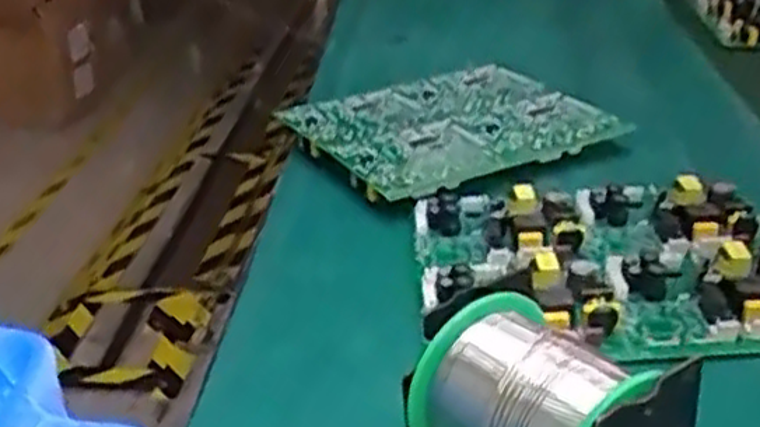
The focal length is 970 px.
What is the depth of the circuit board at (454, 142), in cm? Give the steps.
Edge pixels: (275, 115), (633, 128)
Real size ≈ 24.3 cm
Apparent size = √((633 - 275)² + (128 - 115)²) = 358 px
Depth = focal length × real size / apparent size = 970 × 24.3 / 358 = 65.8 cm
